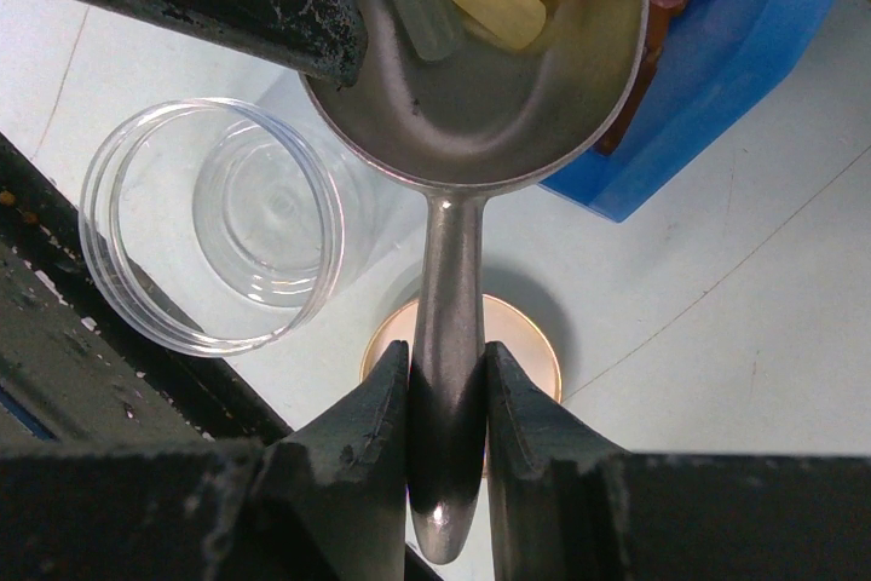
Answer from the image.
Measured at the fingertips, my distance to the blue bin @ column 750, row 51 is 4.0 in.
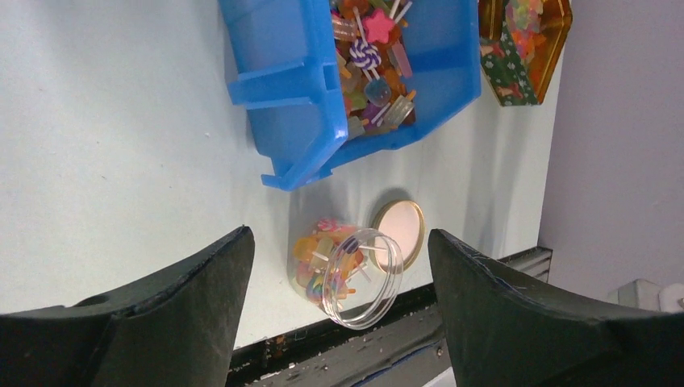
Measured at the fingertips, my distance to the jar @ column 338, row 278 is 5.9 in.
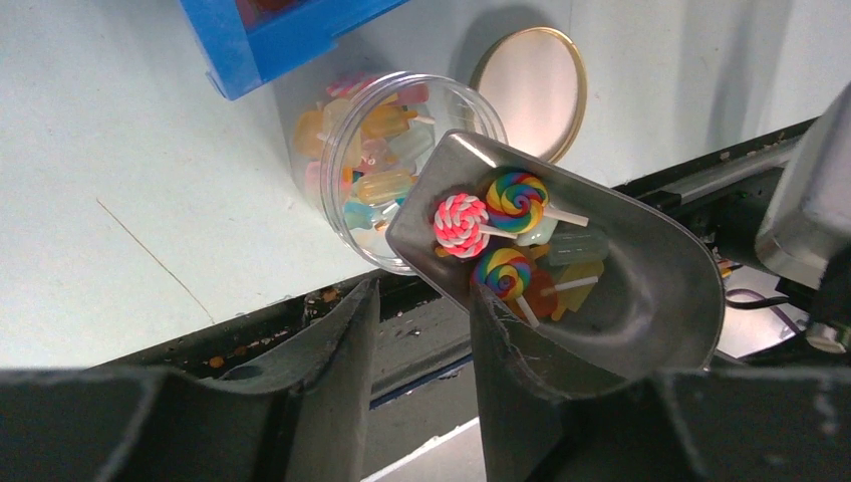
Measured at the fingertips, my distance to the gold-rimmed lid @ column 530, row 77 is 6.6 in.
